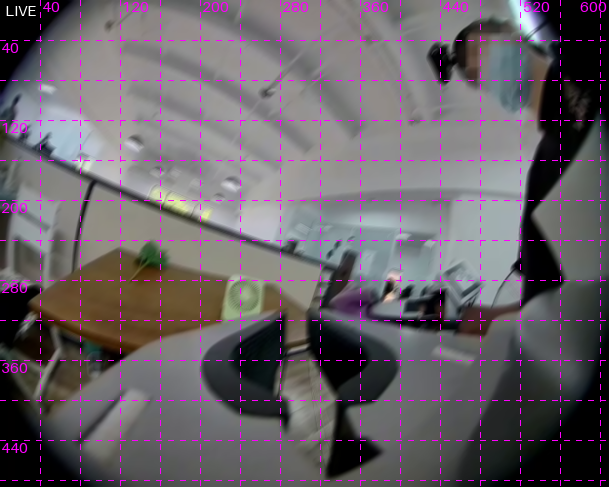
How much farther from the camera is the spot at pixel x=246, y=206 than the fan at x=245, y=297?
5.07 meters.
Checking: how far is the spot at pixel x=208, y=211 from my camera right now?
5.28 meters.
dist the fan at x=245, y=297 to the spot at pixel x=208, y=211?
6.23 meters.
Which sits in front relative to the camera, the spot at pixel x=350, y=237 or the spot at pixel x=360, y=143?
The spot at pixel x=360, y=143.
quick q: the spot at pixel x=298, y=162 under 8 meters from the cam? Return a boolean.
True
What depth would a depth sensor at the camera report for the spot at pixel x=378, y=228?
3.65 meters.
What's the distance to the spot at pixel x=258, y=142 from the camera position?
3.50 meters.
